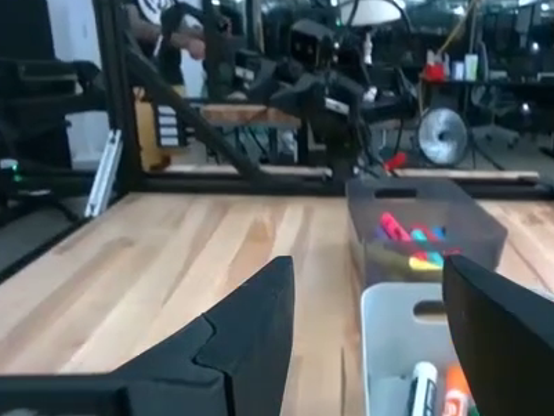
The estimated depth of point [253, 288] from the camera is 90 millimeters.
The markers seen at [419, 397] and point [46, 223] differ in depth, and the closer of them is the markers seen at [419, 397].
In camera coordinates, point [141, 239] has a depth of 613 millimeters.
The extra depth of point [89, 257] over the pale bin seen at [383, 319] is 245 millimeters.
